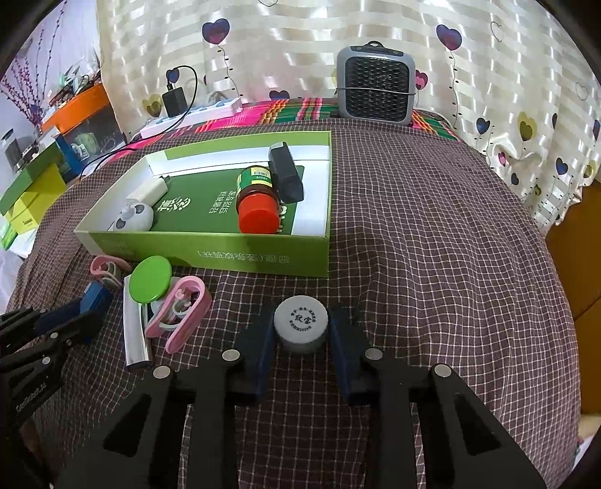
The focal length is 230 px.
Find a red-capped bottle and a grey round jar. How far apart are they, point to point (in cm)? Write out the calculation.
Red-capped bottle: pixel (257, 203), depth ≈ 14.3 cm
Grey round jar: pixel (301, 324), depth ≈ 10.4 cm
Offset in the image plane ≈ 7.0 cm
Depth offset = 14.3 - 10.4 = 3.9 cm
Distance = √(offset in the image plane² + depth offset²) = √(7.0² + 3.9²) = 8.0 cm
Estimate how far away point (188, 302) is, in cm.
12.7
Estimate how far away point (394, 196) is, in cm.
19.0
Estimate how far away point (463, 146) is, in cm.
26.9
